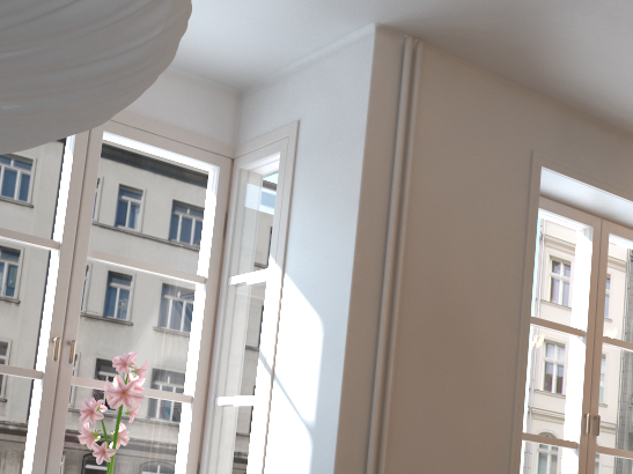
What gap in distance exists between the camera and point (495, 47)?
4.13 meters

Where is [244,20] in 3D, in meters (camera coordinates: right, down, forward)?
(-0.28, -0.83, 4.08)

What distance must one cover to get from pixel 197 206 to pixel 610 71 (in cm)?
5178

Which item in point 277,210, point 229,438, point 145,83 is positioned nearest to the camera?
point 145,83

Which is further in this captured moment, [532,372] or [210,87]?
[532,372]

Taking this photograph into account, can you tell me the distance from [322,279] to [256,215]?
1100 inches

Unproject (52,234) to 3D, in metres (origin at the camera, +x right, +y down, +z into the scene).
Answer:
(-13.87, -0.16, 53.67)

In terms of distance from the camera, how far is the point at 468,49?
4.15 metres

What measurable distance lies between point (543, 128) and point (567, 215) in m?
0.56

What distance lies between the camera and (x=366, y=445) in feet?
12.1

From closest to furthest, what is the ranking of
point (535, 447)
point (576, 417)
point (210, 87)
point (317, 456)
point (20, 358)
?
point (317, 456) → point (210, 87) → point (576, 417) → point (535, 447) → point (20, 358)

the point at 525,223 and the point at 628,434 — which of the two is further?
the point at 628,434

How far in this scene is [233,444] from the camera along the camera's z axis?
3029cm

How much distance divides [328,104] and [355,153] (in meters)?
0.33

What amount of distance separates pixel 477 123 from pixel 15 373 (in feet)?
6.92

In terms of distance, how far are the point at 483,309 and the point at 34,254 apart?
51.5m

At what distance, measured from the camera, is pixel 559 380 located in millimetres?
49169

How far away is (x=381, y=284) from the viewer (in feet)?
12.6

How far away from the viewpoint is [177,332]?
176ft

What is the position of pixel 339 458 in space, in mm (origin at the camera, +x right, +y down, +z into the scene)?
(85, 793, 3614)

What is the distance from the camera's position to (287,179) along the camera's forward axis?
14.0 feet

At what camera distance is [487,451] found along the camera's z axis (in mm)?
4057

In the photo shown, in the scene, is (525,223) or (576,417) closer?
(525,223)
